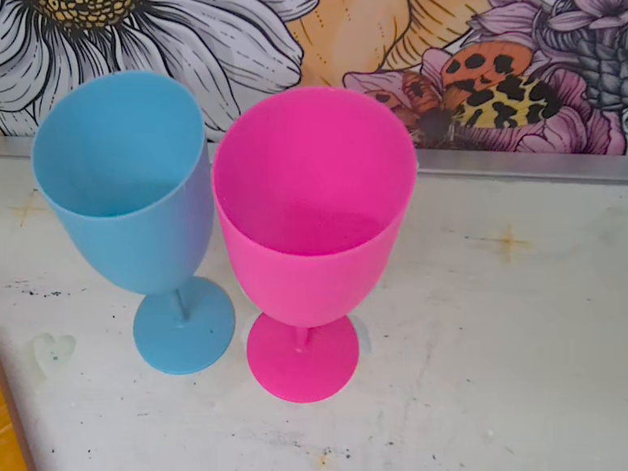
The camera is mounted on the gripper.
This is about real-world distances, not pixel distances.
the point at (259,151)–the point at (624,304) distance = 0.269 metres
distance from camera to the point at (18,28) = 0.428 metres
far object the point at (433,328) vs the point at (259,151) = The point at (433,328)
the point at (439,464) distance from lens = 0.332 metres
